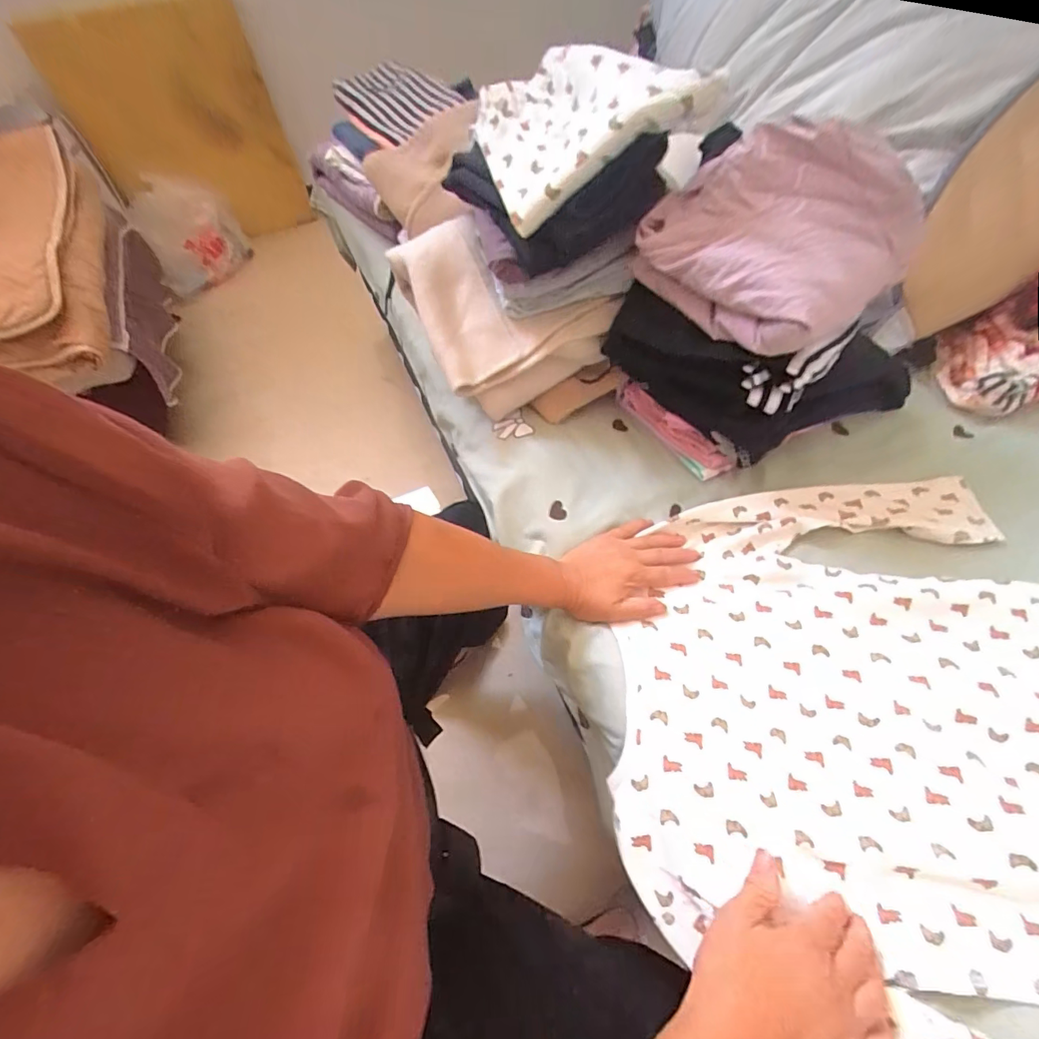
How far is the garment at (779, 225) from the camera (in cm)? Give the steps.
Endpoints: (686, 316), (894, 150)
Physical span ≈ 26.6 cm
Span in the image = √((894 − 686)² + (316 − 150)²) = 266 px
Focal length ≈ 460 px
Distance = focal length × physical span ÷ span in the image = 460 × 26.6 ÷ 266 = 46.0 cm
